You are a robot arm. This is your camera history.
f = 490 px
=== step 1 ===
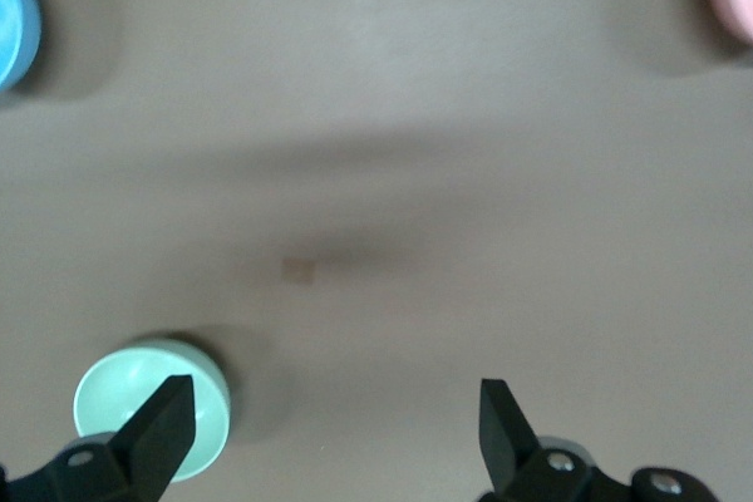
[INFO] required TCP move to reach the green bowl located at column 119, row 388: 223mm left, then 138mm down, then 273mm forward.
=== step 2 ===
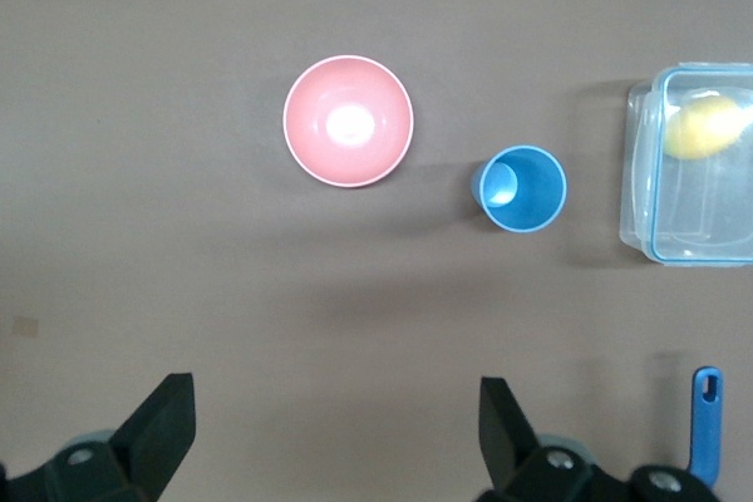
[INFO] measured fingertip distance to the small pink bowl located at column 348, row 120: 415mm.
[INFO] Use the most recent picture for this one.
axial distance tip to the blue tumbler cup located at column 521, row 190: 394mm.
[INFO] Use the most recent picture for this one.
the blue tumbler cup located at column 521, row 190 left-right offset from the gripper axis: 183mm right.
